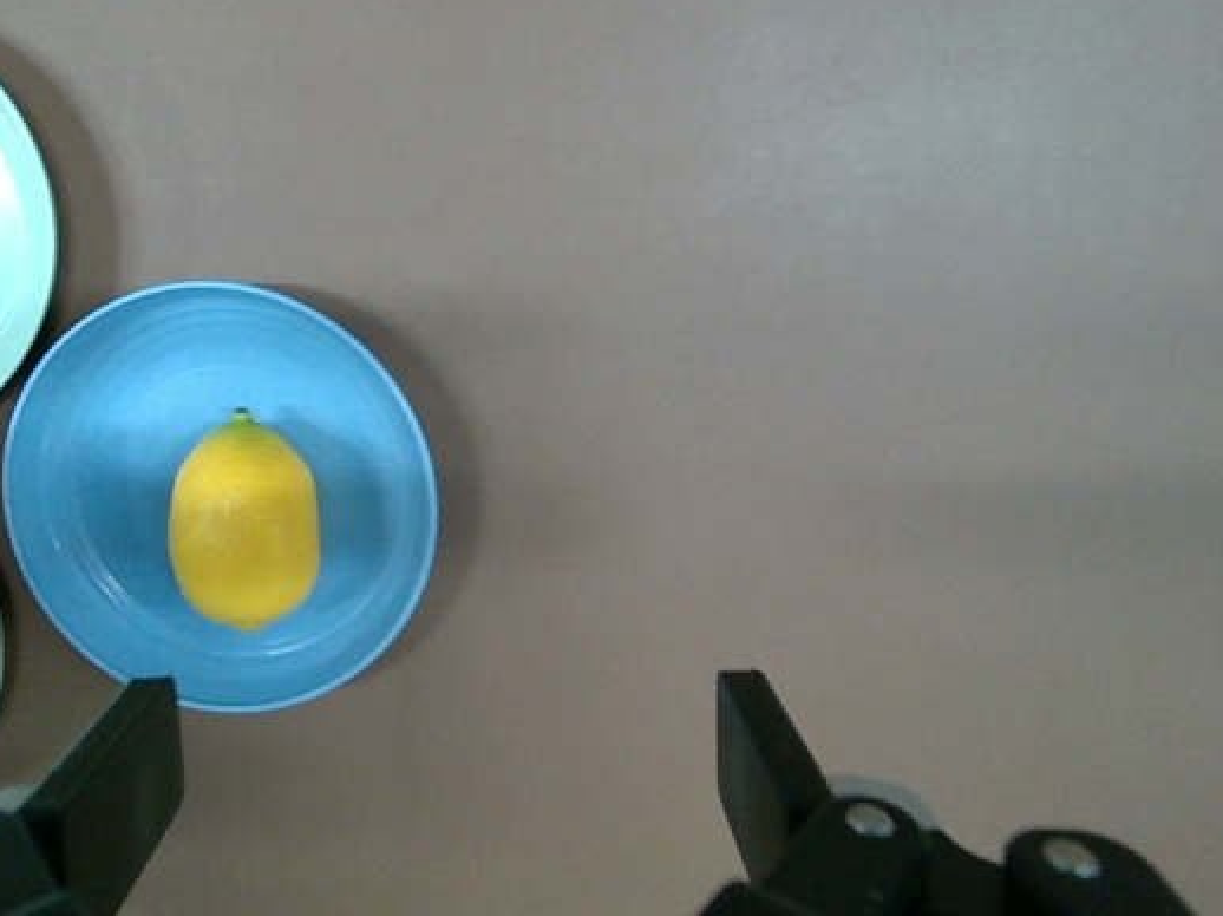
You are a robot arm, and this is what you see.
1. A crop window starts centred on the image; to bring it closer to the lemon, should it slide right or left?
Left.
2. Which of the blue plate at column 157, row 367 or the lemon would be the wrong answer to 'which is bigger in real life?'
The lemon.
